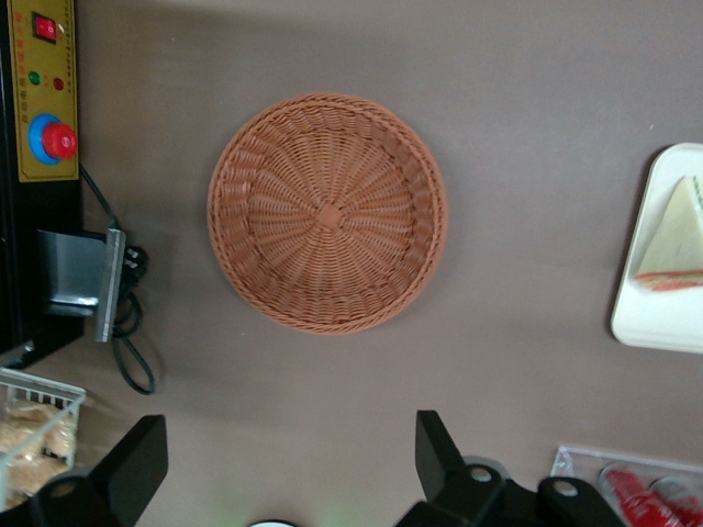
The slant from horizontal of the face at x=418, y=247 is 60 deg.
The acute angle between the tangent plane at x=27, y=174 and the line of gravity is 0 deg.
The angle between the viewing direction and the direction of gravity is 14 deg.
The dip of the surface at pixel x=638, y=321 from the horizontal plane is 1 deg.
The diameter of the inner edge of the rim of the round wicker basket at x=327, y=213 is 11 in.
